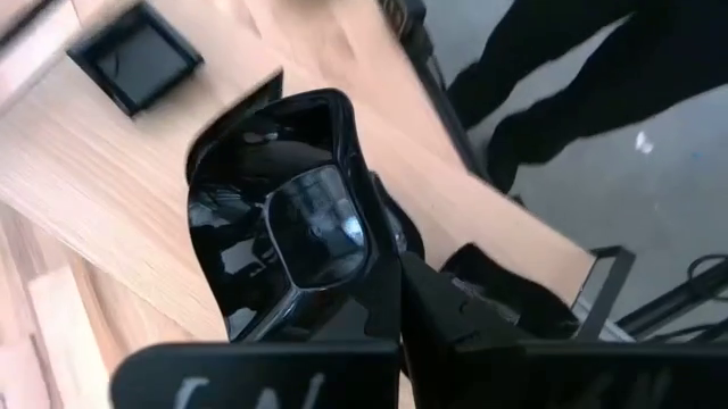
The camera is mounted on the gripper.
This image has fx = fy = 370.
Q: What distance separates the spot at [147, 235] from the spot at [130, 192], in mm?
A: 33 millimetres.
Q: Does the spot at [55, 46] or the spot at [645, 193] sit farther from the camera?
A: The spot at [645, 193].
Q: Give me the depth of the spot at [147, 235]. Use mm.
A: 242 millimetres.
